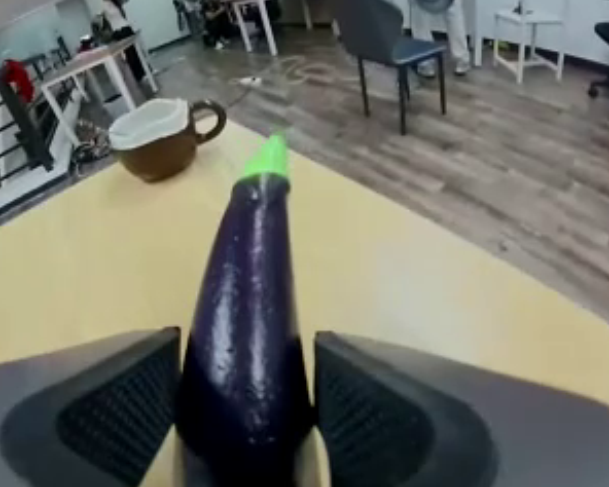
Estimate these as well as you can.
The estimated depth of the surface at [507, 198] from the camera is 126 centimetres.
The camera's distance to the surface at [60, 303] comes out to 22 centimetres.
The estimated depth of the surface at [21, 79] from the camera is 169 centimetres.
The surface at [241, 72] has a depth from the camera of 312 centimetres.
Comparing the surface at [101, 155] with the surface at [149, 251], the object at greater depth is the surface at [101, 155].
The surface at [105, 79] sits 411 centimetres from the camera.
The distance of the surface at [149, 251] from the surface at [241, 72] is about 350 centimetres.
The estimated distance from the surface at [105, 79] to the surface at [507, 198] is 573 centimetres.
